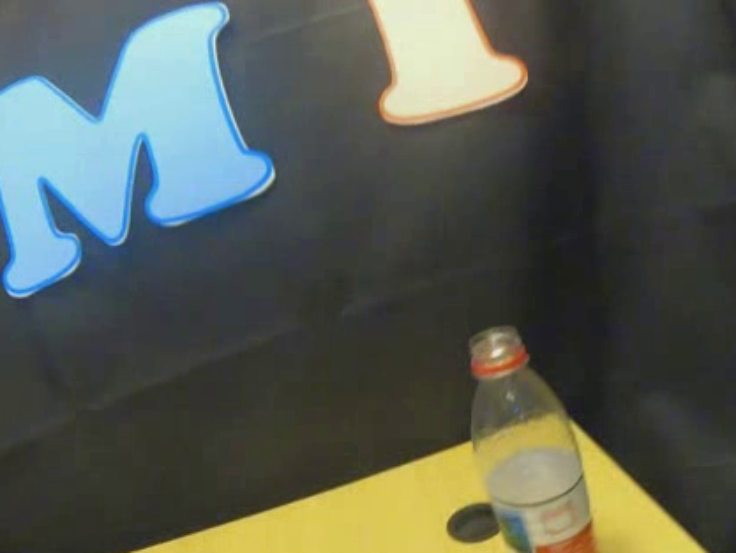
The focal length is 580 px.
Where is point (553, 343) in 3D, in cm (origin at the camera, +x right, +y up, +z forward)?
(23.3, -9.3, 68.7)

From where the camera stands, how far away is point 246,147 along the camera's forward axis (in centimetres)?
64.3

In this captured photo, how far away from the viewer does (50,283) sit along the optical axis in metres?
0.633

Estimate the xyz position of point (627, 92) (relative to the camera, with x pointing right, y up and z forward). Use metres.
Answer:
(0.297, 0.276, 0.627)

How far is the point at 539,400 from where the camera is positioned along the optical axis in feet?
1.060

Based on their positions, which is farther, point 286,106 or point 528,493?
point 286,106

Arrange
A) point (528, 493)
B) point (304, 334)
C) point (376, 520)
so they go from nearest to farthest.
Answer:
point (528, 493)
point (376, 520)
point (304, 334)

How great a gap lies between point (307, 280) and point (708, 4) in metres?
0.639

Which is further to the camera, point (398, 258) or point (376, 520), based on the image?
point (398, 258)

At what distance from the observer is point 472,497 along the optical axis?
55.0cm

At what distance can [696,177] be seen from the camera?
60.0 centimetres

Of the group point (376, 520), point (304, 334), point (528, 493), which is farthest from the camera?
point (304, 334)

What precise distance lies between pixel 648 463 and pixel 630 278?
0.291 meters

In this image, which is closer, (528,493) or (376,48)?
(528,493)

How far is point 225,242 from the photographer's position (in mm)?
648

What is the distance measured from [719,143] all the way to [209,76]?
606 millimetres

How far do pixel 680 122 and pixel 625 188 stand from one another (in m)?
0.120

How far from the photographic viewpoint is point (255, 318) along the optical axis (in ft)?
2.150

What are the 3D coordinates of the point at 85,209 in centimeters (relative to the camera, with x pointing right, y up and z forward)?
(-34.3, 11.0, 63.2)

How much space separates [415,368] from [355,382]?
75 millimetres

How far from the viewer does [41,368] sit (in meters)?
0.637

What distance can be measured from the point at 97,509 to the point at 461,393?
1.719 feet

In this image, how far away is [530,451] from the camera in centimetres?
31.5
